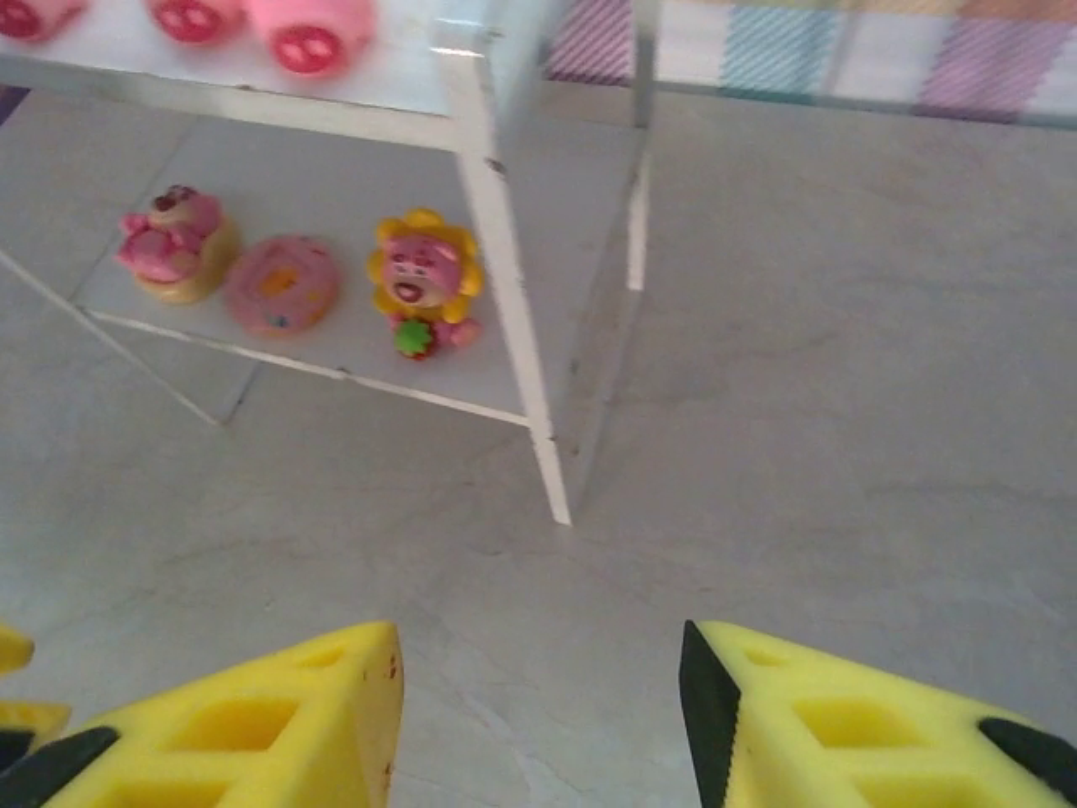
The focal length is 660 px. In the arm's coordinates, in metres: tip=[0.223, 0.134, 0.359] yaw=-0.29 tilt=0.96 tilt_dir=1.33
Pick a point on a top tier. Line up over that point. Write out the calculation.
Top tier: pixel (110, 54)
Where the gripper would land: (583, 739)
Error right in the picture ≈ -0.121 m
Error up in the picture ≈ 0.163 m
Picture right, in the arm's axes = (cos(yaw), sin(yaw)) = (cos(-0.29), sin(-0.29)) = (0.958, -0.286)
Picture up, in the arm's axes = (-sin(yaw), cos(yaw)) = (0.286, 0.958)
Move = error right × picture right + error up × picture up = -0.121 × (0.958, -0.286) + 0.163 × (0.286, 0.958) = (-0.069, 0.191) m
New position = tip + move = (0.223, 0.134) + (-0.069, 0.191) = (0.154, 0.325) m
Length of the move = √((-0.069)² + 0.191²) = 0.203 m
Already lined up (within 0.02 m)? 0.203 ≥ 0.02, so no
